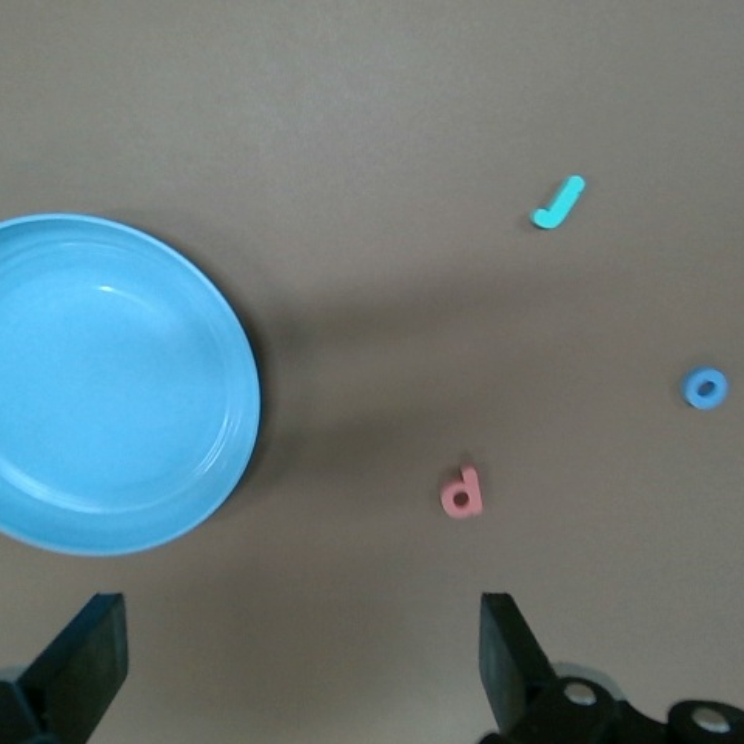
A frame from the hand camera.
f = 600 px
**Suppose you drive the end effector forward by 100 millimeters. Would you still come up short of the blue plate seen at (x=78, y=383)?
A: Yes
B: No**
A

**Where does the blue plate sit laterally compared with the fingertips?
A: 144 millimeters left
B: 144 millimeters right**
A

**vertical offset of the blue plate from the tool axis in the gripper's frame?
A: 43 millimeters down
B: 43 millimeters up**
B

